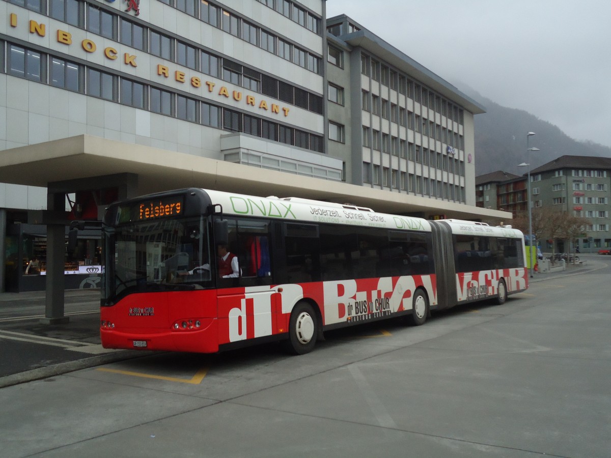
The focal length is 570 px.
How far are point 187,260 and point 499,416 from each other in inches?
194

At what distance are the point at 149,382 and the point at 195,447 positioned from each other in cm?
332

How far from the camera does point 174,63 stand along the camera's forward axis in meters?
33.2

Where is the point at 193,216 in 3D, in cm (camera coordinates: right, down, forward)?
(-173, -19, 880)

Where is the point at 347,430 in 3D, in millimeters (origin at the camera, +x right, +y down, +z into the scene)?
(417, 2004, 5660)

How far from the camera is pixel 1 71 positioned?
86.4 feet

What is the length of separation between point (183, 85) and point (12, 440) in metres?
30.3

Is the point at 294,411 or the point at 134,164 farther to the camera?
the point at 134,164

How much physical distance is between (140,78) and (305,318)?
2496cm

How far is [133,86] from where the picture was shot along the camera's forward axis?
103 ft

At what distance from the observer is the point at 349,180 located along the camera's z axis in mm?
48281

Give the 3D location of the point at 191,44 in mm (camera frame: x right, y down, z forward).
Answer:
(-6848, -11058, 34156)

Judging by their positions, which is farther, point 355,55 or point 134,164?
point 355,55

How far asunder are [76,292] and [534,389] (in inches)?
1079

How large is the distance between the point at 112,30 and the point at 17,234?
38.7 ft

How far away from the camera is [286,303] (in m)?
10.0

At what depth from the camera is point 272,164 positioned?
117 ft

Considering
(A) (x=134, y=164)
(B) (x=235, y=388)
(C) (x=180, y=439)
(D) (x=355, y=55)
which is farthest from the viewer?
(D) (x=355, y=55)

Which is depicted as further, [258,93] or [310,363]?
[258,93]

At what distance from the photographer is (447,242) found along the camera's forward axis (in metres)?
16.6

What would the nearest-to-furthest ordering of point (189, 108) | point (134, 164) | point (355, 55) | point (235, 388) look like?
1. point (235, 388)
2. point (134, 164)
3. point (189, 108)
4. point (355, 55)

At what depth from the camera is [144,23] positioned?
31.7m

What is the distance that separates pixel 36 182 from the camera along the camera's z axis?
14859 mm
